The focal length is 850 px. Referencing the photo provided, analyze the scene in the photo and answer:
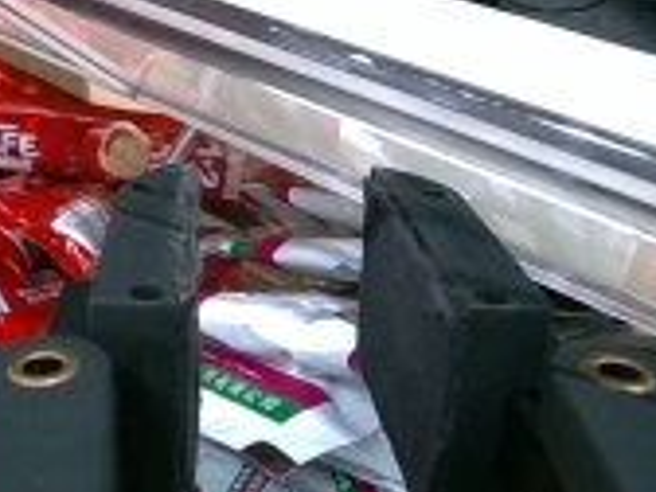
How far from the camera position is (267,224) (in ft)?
0.70

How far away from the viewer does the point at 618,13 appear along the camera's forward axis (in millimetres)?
1875

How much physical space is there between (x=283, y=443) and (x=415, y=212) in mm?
70

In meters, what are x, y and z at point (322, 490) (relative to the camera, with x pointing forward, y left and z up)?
(0.170, 0.002, -0.048)

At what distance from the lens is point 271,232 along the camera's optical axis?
21.0 cm

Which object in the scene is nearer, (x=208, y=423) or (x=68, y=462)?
(x=68, y=462)

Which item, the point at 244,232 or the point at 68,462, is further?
the point at 244,232

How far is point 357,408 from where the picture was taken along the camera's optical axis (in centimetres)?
16.4

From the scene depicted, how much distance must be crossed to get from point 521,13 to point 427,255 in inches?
75.49

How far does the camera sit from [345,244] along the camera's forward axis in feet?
0.64

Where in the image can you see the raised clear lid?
[365,115]

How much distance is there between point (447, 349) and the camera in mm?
78

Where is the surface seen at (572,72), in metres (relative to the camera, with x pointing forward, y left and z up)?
(0.181, -0.049, 0.036)

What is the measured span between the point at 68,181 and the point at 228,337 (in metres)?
0.07

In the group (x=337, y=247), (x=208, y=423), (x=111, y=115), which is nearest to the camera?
(x=208, y=423)

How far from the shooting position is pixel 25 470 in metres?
0.06

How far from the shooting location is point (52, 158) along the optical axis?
8.34 inches

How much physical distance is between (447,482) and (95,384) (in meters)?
0.04
